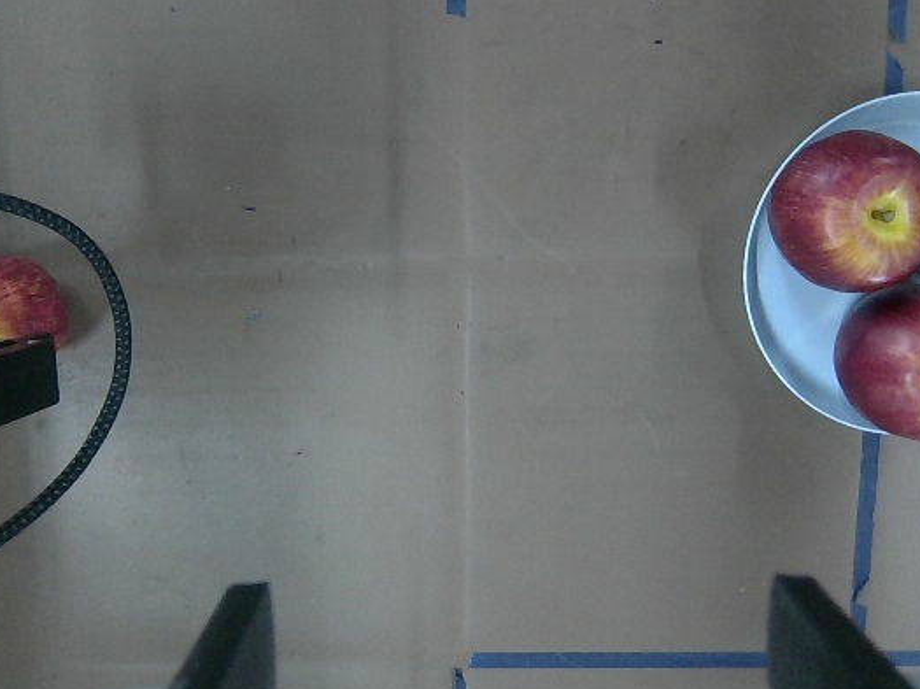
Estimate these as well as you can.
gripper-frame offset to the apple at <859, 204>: right: 17.5 centimeters, then up: 8.5 centimeters, then forward: 22.5 centimeters
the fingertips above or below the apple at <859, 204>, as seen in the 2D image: below
